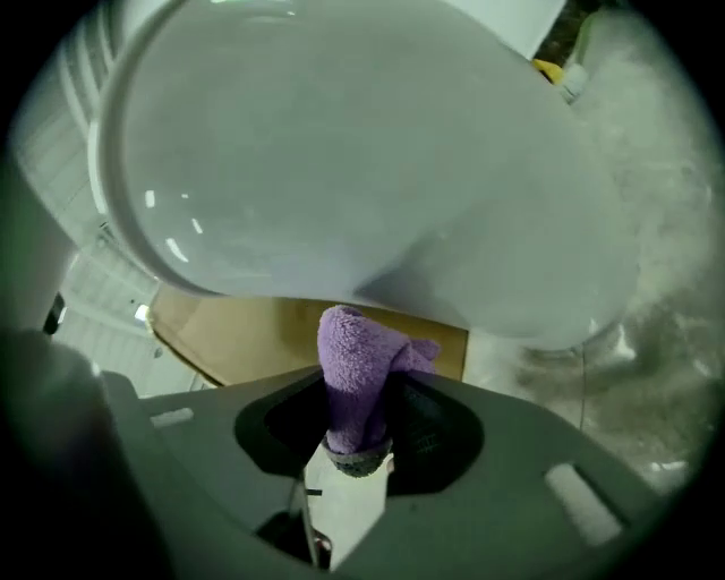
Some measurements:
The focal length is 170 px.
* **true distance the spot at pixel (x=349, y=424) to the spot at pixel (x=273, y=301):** 255 millimetres.
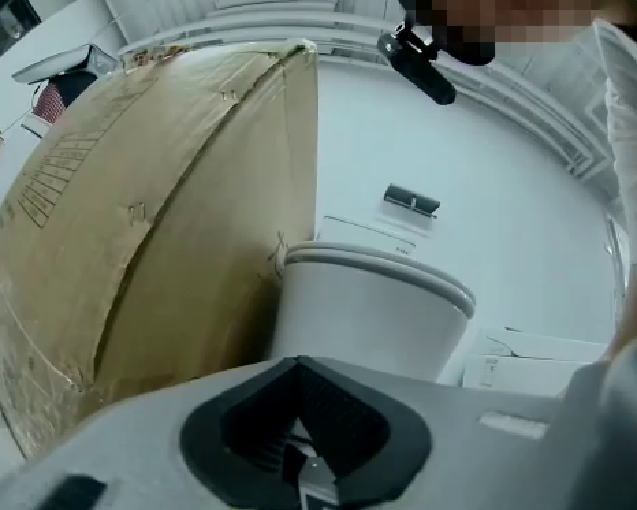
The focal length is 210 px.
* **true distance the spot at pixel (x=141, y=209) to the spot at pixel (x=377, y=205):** 1117 millimetres.
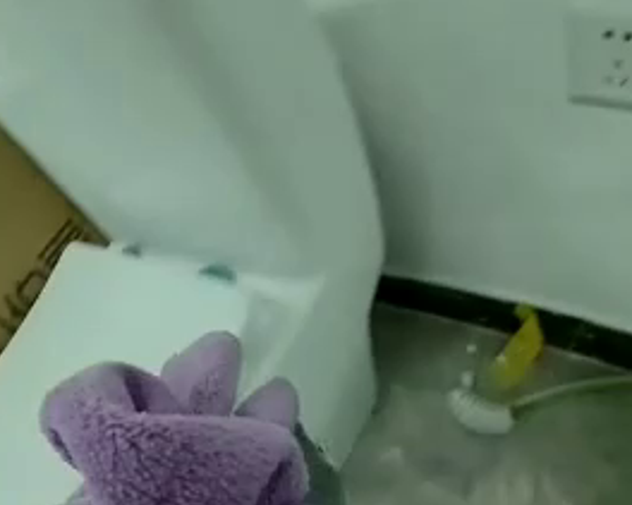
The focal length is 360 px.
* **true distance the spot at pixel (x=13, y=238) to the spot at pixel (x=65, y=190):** 105 millimetres.
